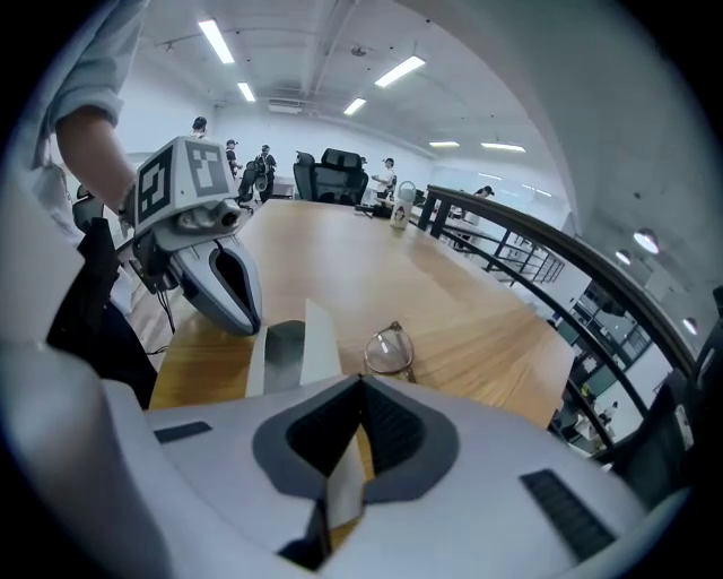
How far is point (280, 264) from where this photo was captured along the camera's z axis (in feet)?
1.017

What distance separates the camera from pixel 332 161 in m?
1.230

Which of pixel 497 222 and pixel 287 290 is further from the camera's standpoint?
pixel 497 222

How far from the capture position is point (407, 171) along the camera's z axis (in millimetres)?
5138

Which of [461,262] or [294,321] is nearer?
[294,321]

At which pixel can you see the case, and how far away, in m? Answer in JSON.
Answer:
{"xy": [287, 350], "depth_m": 0.166}

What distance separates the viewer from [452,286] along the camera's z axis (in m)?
0.389

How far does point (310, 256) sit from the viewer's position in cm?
35.9

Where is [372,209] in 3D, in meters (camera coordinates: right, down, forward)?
(0.045, -0.442, 0.890)

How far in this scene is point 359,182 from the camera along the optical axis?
1.377 m

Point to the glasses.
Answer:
(390, 350)

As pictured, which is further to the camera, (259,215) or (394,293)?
(259,215)

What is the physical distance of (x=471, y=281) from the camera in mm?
453

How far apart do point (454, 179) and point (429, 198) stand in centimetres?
521.1

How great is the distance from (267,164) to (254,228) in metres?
3.790

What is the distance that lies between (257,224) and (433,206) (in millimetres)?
1038

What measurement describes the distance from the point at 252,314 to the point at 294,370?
71mm

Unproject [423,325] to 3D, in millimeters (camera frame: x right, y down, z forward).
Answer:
(92, 56, 254)

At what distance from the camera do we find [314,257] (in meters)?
0.359
